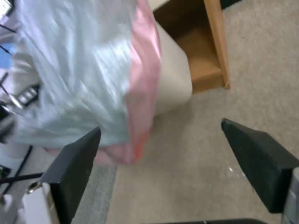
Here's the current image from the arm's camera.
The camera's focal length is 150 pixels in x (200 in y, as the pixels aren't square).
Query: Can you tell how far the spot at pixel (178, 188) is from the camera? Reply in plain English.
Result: Estimated at 452 mm.
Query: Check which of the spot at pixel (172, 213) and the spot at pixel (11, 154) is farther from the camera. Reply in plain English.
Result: The spot at pixel (11, 154) is the more distant one.
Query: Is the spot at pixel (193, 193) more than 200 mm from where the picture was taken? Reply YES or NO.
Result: YES
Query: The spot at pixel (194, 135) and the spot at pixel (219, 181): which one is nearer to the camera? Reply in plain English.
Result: The nearer one is the spot at pixel (219, 181).
